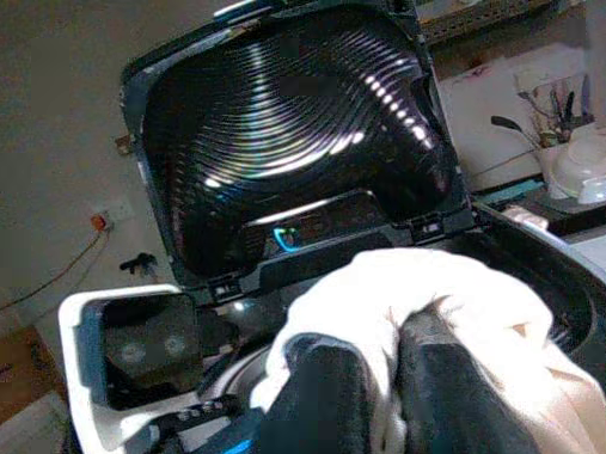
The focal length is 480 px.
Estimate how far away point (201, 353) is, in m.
0.200
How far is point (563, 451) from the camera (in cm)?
8.5
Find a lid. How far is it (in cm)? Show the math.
Pixel: (291, 134)
Endpoints: (140, 167), (434, 86)
Apparent size = √((434 - 140)² + (167 - 86)²) = 305 px
True size ≈ 49.6 cm
Distance from the camera = focal length · true size / apparent size = 480 · 49.6 / 305 = 78.1 cm
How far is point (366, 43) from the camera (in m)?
0.721
